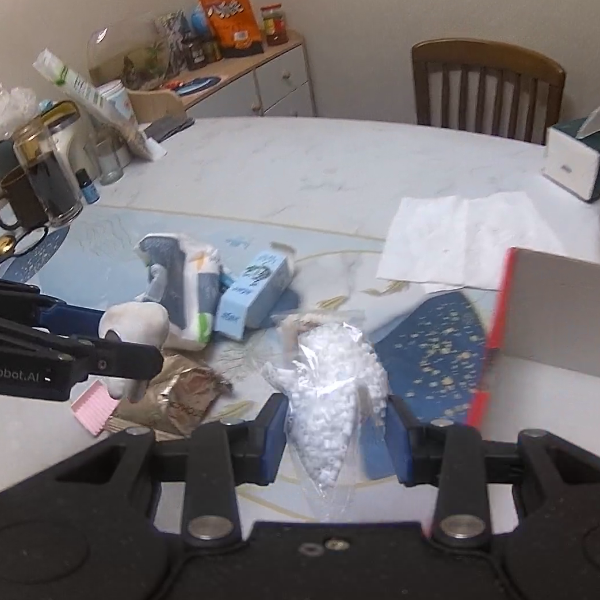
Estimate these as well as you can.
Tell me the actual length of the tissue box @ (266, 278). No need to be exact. Roughly 0.09 m
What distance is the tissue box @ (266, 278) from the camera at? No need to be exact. Roughly 0.37 m
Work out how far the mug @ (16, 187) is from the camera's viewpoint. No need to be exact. Roughly 0.54 m
